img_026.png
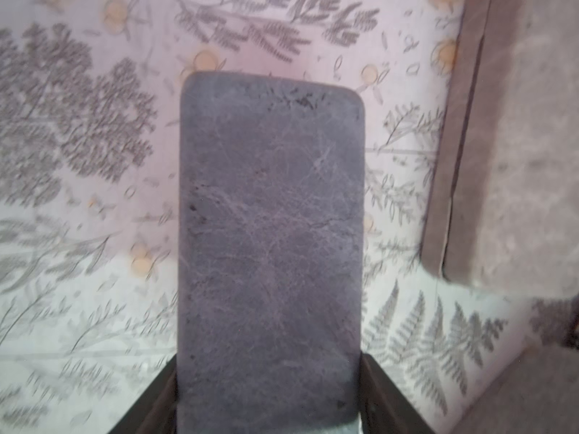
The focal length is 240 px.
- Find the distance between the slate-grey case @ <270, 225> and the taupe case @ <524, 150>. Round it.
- Approx. 13 cm
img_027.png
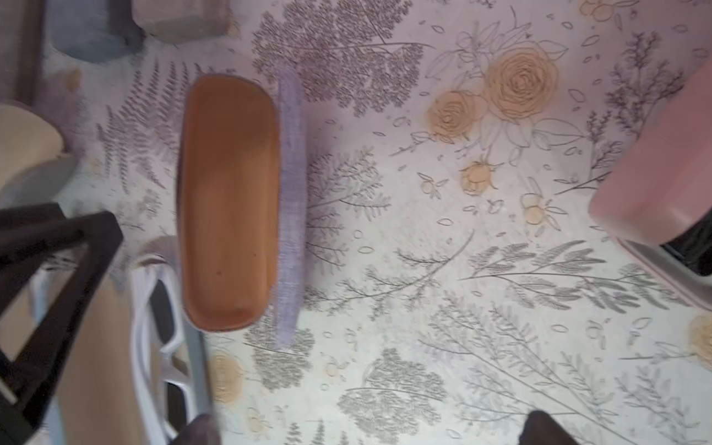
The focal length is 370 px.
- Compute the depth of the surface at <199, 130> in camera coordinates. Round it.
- Approx. 24 cm
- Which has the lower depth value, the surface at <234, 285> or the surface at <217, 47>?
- The surface at <234, 285>
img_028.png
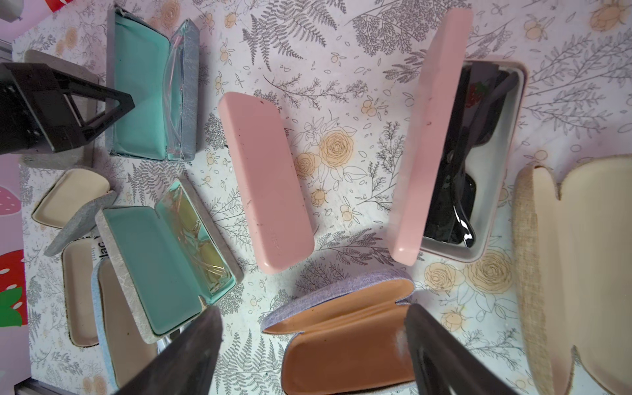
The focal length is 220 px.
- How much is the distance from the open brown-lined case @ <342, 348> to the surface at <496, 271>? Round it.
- Approx. 16 cm
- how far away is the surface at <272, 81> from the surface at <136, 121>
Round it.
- Approx. 18 cm
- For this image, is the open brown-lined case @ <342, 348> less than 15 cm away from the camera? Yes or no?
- No
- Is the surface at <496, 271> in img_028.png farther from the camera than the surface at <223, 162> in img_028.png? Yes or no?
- No
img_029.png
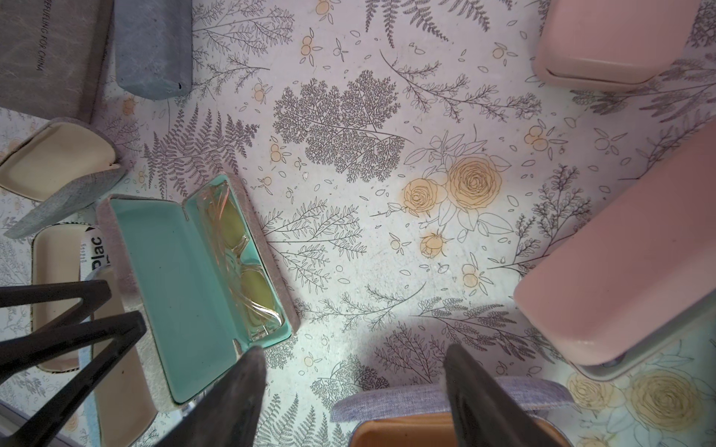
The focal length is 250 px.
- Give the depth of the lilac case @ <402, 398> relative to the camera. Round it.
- Approx. 19 cm
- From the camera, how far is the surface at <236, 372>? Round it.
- Approx. 8 cm
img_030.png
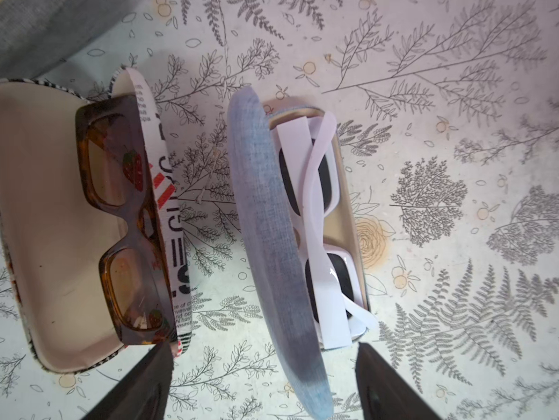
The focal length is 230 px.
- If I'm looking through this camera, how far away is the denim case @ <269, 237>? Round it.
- Approx. 9 cm
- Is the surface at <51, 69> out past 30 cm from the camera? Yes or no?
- No
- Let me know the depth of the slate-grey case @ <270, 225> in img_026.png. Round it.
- Approx. 8 cm
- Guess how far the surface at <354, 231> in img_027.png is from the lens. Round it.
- Approx. 26 cm
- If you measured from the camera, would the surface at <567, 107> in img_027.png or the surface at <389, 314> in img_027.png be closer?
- The surface at <567, 107> in img_027.png
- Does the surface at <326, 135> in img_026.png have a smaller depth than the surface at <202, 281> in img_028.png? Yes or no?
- Yes
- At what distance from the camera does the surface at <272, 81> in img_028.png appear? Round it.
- Approx. 28 cm
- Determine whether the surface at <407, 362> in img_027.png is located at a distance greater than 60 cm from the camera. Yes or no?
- No
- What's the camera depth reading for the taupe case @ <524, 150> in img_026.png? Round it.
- Approx. 12 cm
